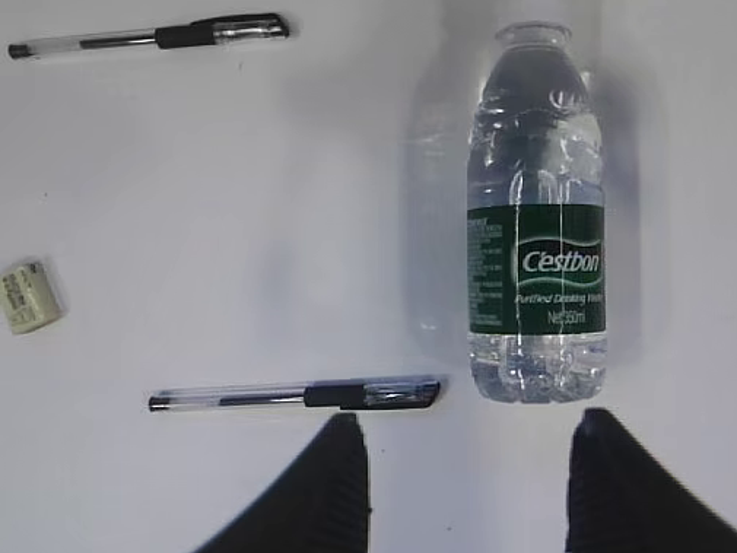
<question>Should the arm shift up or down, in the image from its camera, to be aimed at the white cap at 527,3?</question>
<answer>up</answer>
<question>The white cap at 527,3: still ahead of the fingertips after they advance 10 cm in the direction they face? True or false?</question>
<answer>true</answer>
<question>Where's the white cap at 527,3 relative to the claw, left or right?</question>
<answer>right</answer>
